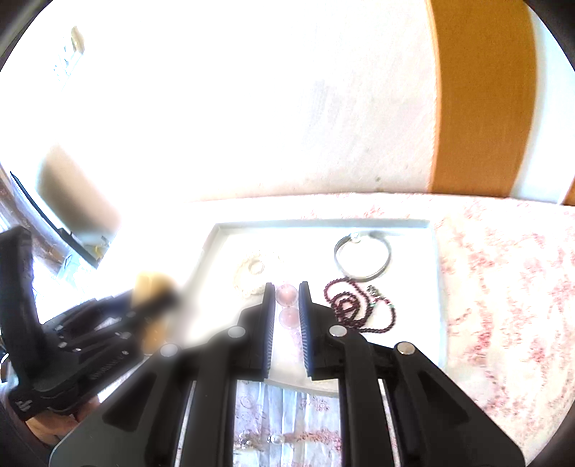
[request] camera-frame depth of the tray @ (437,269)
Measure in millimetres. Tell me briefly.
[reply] I'd estimate 189 millimeters.
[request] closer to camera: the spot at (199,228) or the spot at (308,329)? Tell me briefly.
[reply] The spot at (308,329), it seems.
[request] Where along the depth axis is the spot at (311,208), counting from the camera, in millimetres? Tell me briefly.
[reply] Maybe 324 millimeters.
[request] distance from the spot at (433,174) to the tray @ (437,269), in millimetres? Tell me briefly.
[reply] It comes to 148 millimeters.
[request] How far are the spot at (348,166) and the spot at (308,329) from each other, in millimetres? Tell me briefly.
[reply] Around 278 millimeters, point to point.
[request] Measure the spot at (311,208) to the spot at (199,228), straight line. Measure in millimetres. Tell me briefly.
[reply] Best guess: 201 millimeters.
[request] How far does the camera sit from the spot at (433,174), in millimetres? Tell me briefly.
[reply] That's 256 millimeters.
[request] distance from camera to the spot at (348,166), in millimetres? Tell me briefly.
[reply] 307 millimeters or so.
